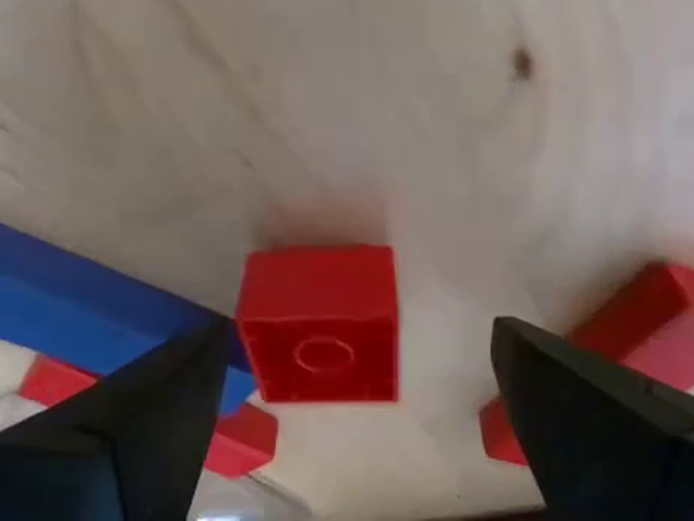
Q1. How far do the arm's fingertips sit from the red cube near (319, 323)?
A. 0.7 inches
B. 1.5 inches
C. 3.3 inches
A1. A.

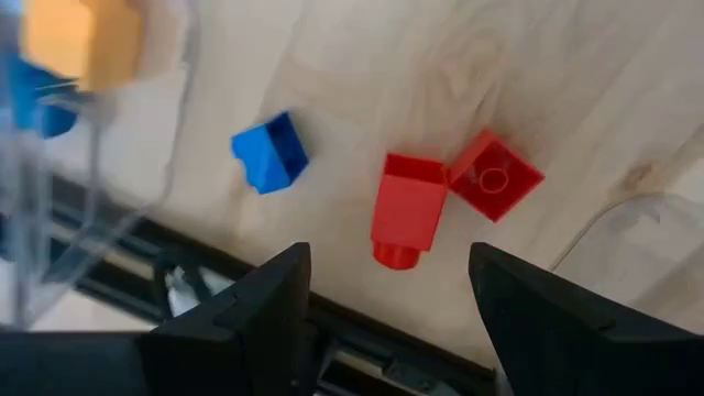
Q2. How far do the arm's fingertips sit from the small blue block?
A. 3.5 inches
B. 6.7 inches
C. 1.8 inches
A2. A.

